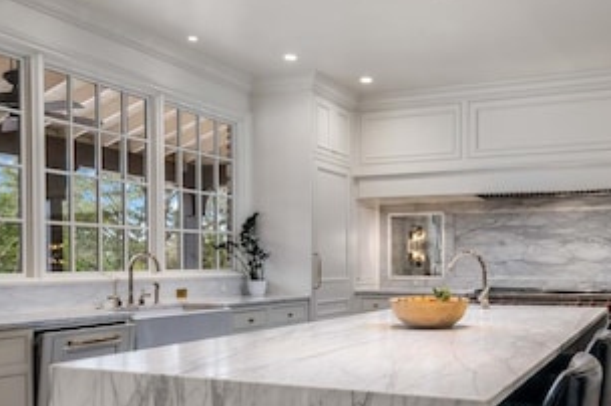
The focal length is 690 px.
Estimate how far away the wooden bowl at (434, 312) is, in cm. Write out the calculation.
Opposite edges: (391, 308), (467, 308)
Physical size ≈ 31.0 cm
Apparent size = 467 - 391 = 76 px
Distance = focal length × physical size / apparent size = 690 × 31.0 / 76 = 281.4 cm
